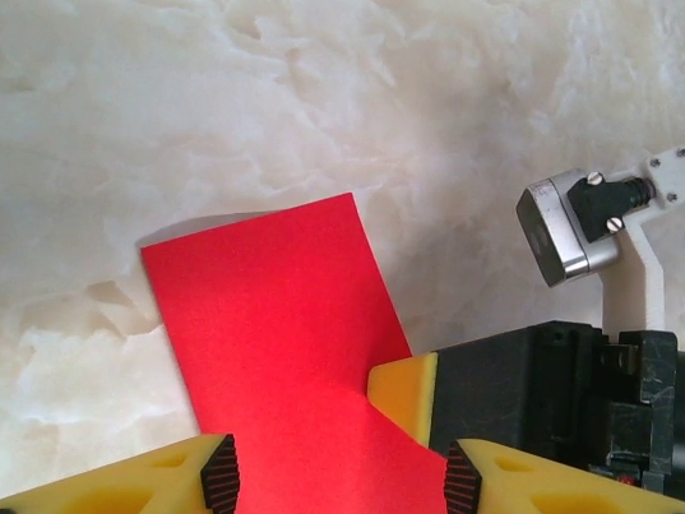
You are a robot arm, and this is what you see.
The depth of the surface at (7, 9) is 0.158 m.
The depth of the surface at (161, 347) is 0.174 m.
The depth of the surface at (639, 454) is 0.146 m.
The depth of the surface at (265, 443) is 0.192 m.
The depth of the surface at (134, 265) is 0.172 m.
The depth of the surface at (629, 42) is 0.367 m.
